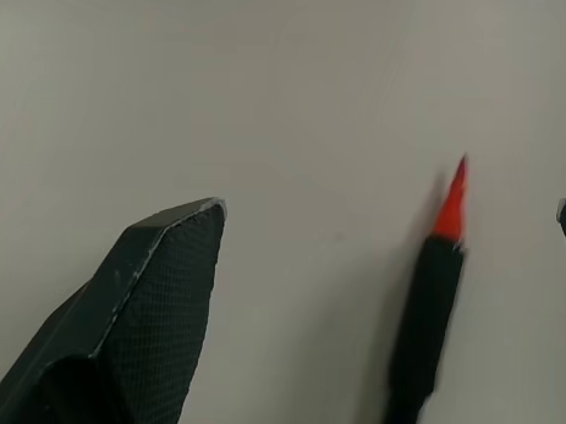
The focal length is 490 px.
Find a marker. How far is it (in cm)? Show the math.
Location: (427, 306)
Endpoints: (405, 305), (450, 316)
Apparent size = √((450 - 405)² + (316 - 305)²) = 46 px
Actual size ≈ 1.2 cm
Distance = focal length × actual size / apparent size = 490 × 1.2 / 46 = 12.8 cm
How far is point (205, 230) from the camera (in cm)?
9.1
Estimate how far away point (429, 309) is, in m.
0.126
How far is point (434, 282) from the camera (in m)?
0.128
